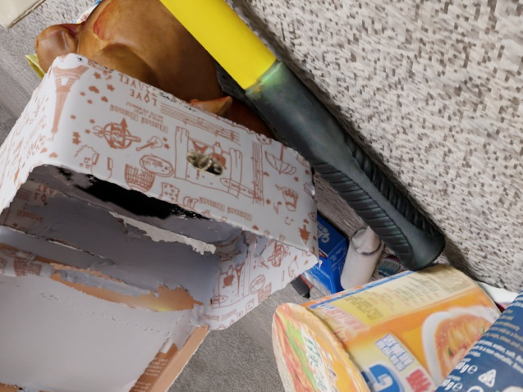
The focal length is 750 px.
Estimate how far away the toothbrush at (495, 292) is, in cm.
52.6
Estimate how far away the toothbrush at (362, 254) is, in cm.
59.6
